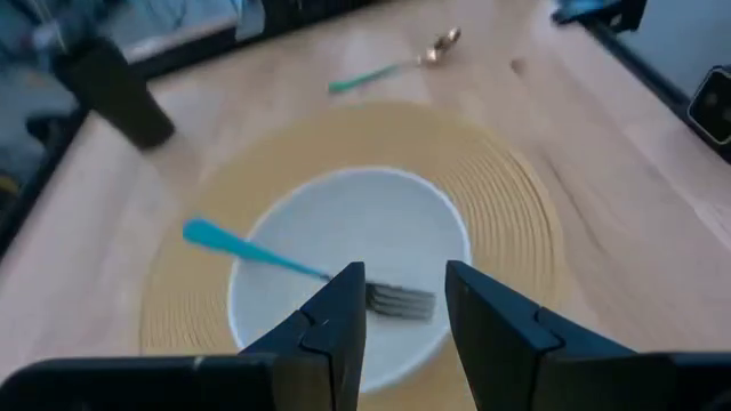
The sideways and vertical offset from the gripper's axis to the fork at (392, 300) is 0.006 metres right and 0.093 metres down.
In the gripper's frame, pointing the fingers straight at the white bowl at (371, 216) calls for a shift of 0.008 metres left and 0.044 metres down.
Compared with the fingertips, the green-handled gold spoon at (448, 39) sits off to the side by 0.084 metres right.
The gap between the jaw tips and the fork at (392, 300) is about 0.156 metres.
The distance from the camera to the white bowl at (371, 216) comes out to 0.277 metres.
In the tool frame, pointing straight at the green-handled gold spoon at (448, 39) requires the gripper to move up.
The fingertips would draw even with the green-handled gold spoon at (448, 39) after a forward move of 0.389 metres.
